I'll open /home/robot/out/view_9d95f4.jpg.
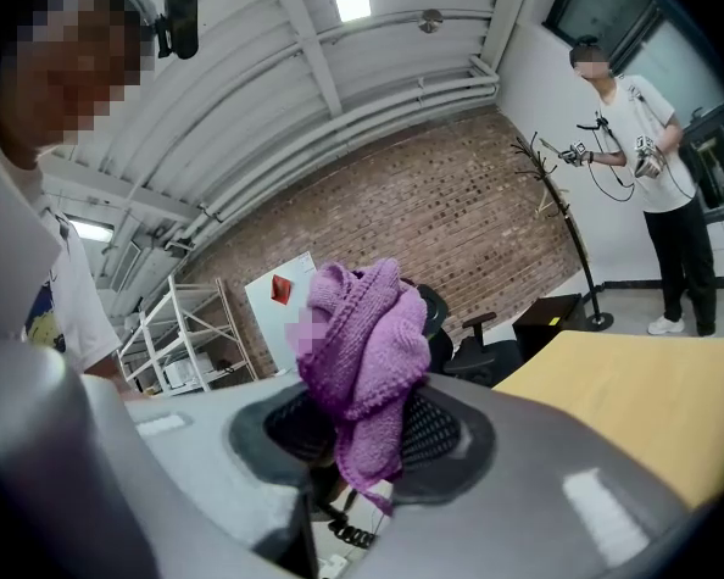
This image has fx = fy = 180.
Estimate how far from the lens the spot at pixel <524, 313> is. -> 1.09 m.
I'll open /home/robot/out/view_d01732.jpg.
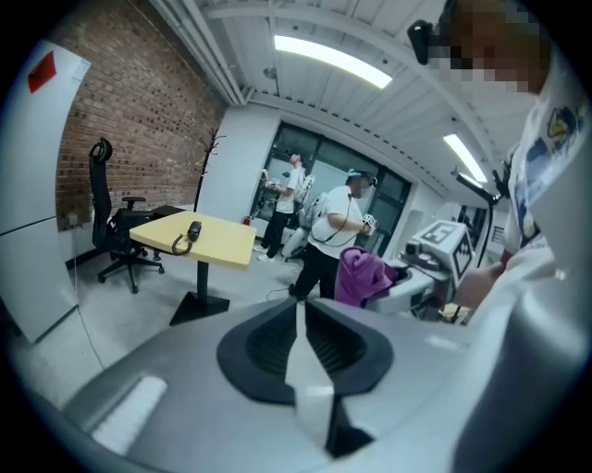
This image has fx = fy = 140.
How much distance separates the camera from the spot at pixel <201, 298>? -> 0.87 m.
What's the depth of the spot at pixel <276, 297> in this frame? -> 1.52 m.
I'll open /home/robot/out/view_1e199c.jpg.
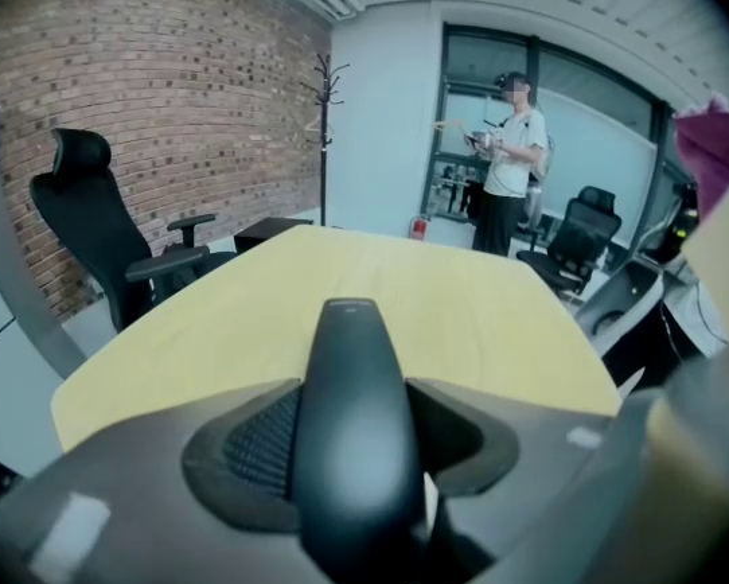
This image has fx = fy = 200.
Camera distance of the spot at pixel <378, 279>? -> 0.31 m.
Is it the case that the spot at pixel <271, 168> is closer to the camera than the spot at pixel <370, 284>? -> No.
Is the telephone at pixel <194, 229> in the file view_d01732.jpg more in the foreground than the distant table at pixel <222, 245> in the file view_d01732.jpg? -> Yes.
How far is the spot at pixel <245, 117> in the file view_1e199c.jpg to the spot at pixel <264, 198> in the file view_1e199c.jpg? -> 0.67 m.
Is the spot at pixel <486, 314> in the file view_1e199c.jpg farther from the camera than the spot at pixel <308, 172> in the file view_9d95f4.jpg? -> No.
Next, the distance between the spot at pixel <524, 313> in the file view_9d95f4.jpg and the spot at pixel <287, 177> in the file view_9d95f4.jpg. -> 2.34 m.
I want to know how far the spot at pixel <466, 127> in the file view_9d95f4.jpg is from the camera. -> 1.39 m.
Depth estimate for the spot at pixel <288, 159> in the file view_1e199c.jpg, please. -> 1.57 m.
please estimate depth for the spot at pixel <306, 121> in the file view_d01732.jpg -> 2.30 m.
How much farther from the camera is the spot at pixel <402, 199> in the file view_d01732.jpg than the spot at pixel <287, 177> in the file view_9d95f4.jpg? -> 1.49 m.
